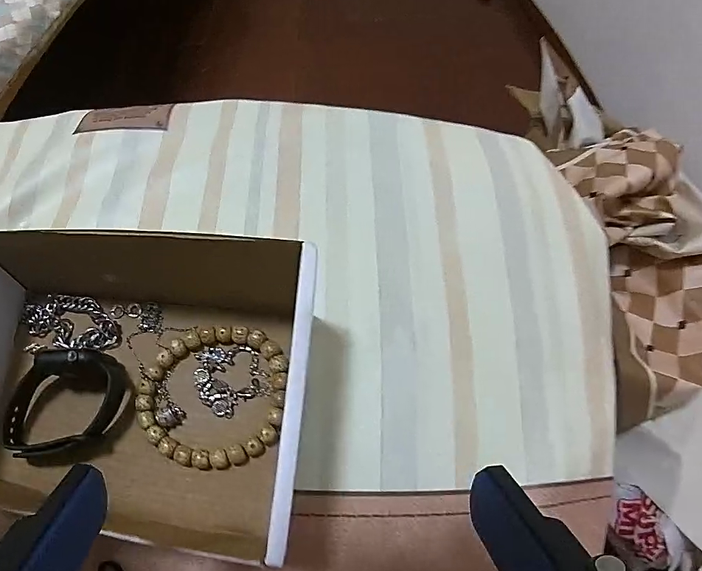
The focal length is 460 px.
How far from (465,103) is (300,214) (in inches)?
35.00

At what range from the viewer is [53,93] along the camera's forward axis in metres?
0.92

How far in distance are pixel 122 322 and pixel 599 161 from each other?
0.63 meters

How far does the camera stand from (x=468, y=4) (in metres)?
1.25

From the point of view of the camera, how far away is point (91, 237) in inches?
6.73

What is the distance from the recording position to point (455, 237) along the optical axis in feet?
0.87

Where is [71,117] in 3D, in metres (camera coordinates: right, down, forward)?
(-0.211, -0.139, 0.289)

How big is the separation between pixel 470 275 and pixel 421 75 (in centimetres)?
93.3

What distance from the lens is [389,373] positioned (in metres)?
0.23

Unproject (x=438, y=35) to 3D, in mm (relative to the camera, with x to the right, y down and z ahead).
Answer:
(264, -706, 1128)

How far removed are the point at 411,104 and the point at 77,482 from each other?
102.5 cm

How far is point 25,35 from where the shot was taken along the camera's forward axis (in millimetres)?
398

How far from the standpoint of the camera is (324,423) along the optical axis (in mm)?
211

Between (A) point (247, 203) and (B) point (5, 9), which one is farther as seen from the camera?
(B) point (5, 9)

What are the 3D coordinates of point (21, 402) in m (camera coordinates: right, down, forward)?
(-0.169, 0.057, 0.184)

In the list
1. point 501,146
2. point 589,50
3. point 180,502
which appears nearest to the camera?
point 180,502

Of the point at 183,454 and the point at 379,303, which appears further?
the point at 379,303

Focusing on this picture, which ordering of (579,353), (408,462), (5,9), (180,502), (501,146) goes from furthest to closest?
(5,9) > (501,146) > (579,353) > (408,462) > (180,502)

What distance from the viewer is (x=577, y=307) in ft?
0.82

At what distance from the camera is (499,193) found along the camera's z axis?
0.916 ft

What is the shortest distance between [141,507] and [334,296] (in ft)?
0.48

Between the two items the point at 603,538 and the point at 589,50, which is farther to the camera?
the point at 589,50

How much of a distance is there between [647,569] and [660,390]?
270 mm
